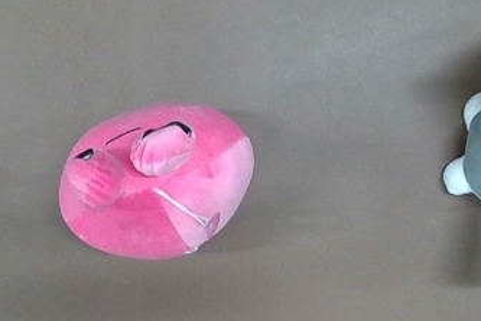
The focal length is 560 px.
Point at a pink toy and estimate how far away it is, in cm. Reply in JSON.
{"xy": [156, 177], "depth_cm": 46.4}
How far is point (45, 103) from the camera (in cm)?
60.6
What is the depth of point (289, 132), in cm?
60.8
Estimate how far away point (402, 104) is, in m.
0.601
